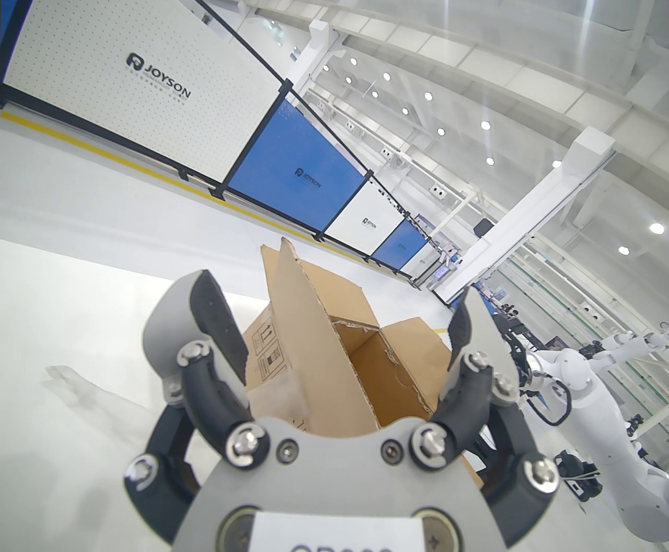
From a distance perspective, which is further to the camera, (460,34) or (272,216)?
(460,34)

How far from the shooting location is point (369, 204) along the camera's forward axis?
3.537 m

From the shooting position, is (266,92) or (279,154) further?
(279,154)

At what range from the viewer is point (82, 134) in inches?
60.79

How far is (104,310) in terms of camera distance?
34.3cm

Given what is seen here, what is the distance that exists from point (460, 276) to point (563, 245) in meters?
2.593

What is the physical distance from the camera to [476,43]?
4403 mm

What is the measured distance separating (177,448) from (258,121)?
8.168ft

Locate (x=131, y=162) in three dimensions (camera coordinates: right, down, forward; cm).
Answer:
(-152.6, -81.9, 172.6)

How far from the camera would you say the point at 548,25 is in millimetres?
3307

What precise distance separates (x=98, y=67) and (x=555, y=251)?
7.981 m

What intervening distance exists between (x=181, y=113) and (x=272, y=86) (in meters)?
0.717

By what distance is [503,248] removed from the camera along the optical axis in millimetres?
5050

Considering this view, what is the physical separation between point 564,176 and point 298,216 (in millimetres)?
4877

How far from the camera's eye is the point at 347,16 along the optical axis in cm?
560.3

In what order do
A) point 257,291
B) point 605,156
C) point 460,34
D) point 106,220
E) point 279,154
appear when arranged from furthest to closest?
point 460,34, point 605,156, point 279,154, point 257,291, point 106,220

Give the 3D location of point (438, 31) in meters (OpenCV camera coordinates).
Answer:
(1.915, -4.873, 4.651)

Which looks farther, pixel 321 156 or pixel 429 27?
pixel 429 27

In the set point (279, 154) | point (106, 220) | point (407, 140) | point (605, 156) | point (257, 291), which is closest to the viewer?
point (106, 220)

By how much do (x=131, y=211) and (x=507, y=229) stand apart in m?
5.857

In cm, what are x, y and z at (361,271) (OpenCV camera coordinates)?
(32.0, -7.5, 395.0)

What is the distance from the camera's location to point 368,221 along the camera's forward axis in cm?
380.2

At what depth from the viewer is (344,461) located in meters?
0.056
